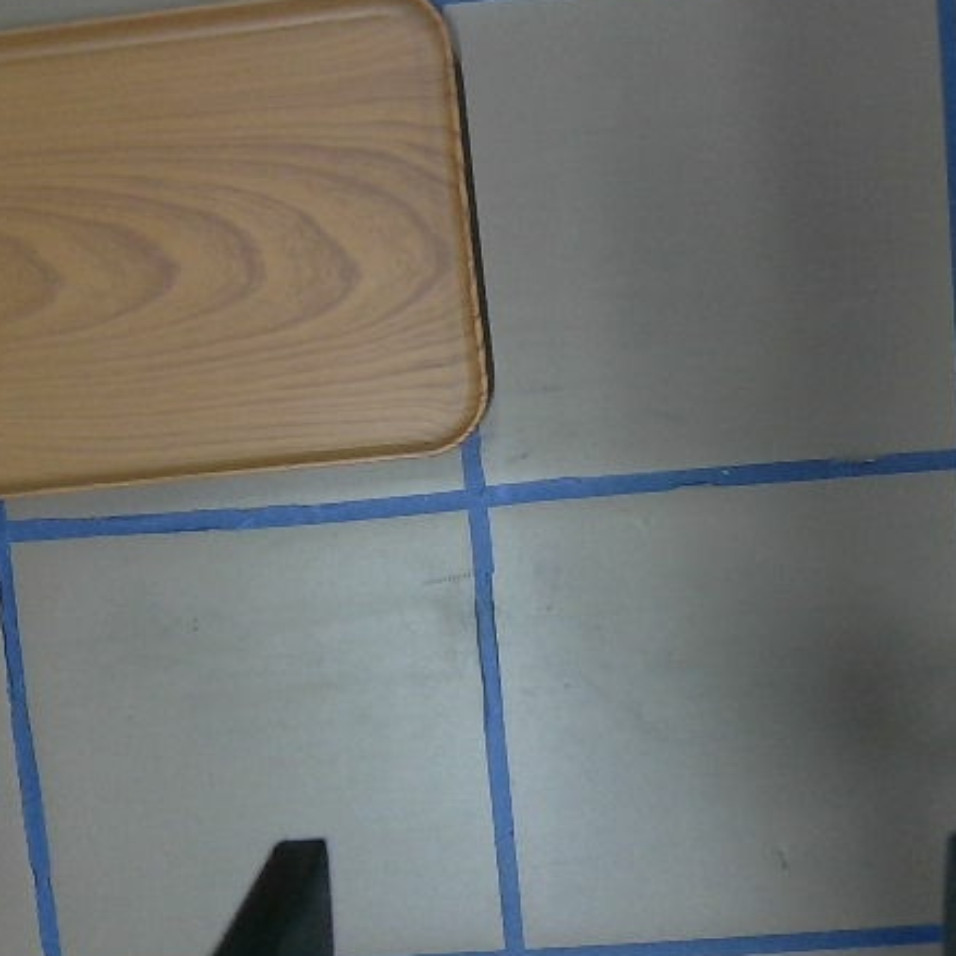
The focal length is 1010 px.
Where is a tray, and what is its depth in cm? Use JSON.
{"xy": [162, 244], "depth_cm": 49.2}
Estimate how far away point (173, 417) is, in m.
0.499
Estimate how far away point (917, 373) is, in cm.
48.7
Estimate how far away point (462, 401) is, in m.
0.492
